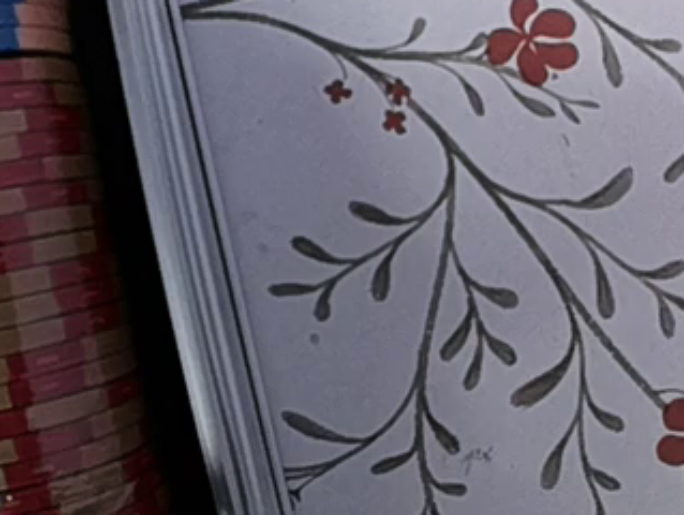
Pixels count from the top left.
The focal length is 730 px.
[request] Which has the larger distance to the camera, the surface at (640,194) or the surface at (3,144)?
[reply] Probably the surface at (640,194).
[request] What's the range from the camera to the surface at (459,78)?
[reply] I'd say 11.9 cm.
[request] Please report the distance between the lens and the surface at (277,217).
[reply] Approximately 12.2 cm.
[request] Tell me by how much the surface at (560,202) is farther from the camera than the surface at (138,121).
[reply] 3.0 cm.
